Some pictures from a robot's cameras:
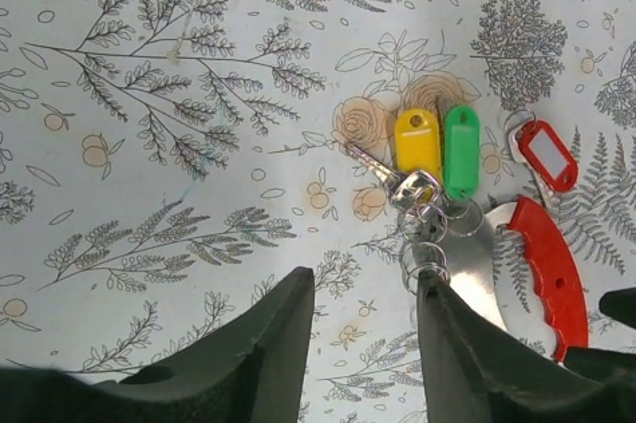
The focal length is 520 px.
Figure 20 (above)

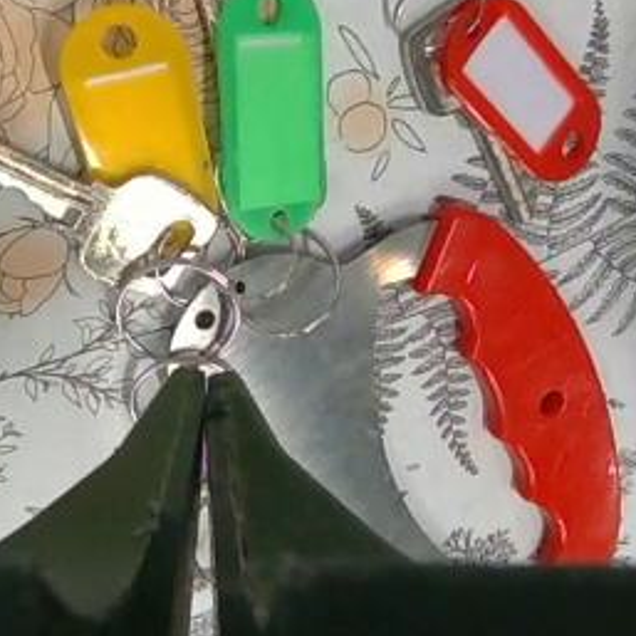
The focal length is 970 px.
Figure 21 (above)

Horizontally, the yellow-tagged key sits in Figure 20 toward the right.
